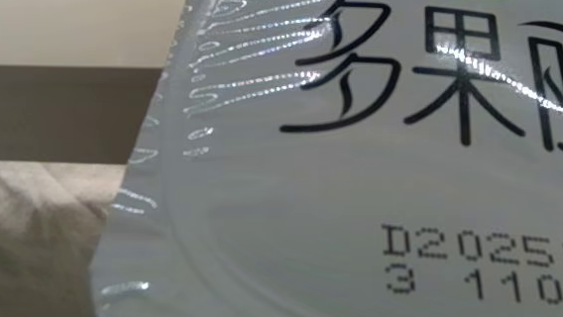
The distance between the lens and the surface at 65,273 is 80.7 cm.
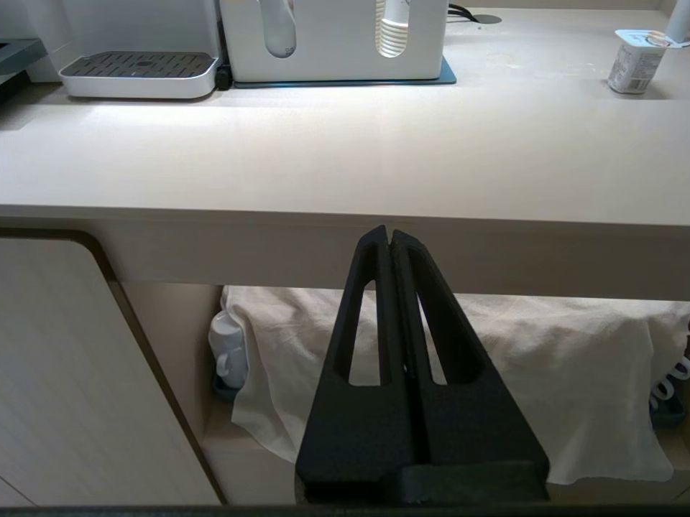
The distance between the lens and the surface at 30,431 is 72.6 cm.
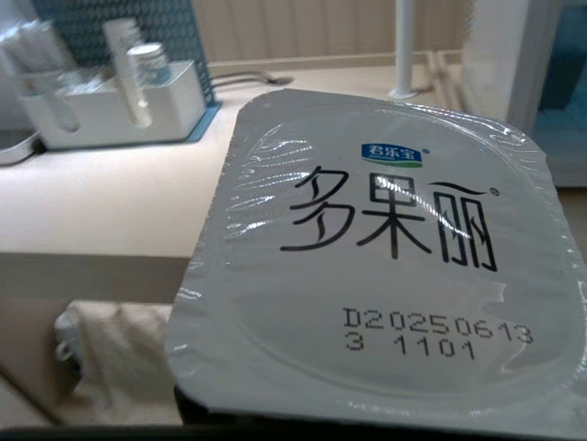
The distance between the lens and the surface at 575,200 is 45.0 cm.
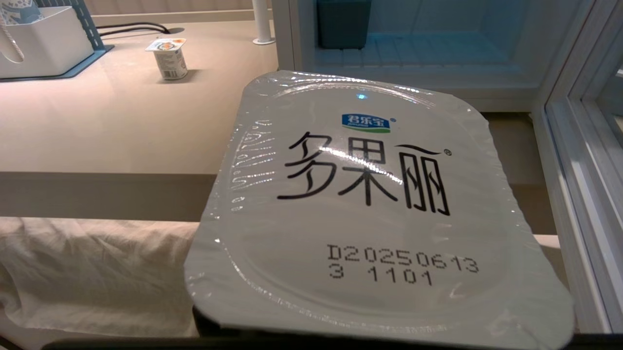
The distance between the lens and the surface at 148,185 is 40.7 cm.
